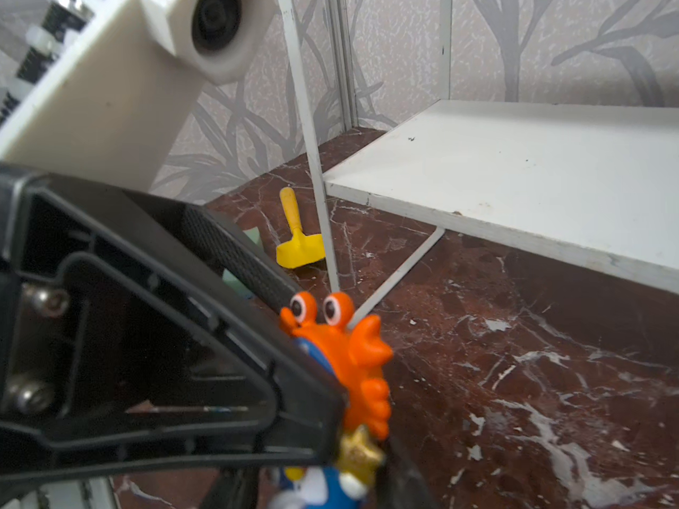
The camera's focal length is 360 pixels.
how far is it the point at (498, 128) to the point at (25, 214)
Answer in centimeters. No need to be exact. about 33 centimeters
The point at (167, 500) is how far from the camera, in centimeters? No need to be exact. about 27 centimeters
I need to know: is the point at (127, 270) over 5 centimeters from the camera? yep
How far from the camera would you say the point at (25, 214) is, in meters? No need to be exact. about 0.07 meters
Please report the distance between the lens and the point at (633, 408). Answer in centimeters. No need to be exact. about 29 centimeters
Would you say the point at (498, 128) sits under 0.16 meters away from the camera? nope
